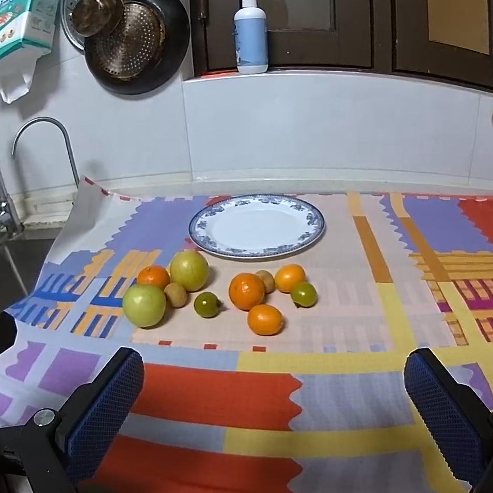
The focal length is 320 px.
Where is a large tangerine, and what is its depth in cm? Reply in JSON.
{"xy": [247, 291], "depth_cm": 34.0}
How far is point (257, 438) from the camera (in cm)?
22.2
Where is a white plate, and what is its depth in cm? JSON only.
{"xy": [256, 231], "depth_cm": 51.0}
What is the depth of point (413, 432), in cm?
21.3
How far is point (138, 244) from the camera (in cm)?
49.2
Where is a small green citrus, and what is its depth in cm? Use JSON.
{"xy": [206, 304], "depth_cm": 33.8}
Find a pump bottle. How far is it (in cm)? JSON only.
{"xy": [251, 34], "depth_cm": 47.2}
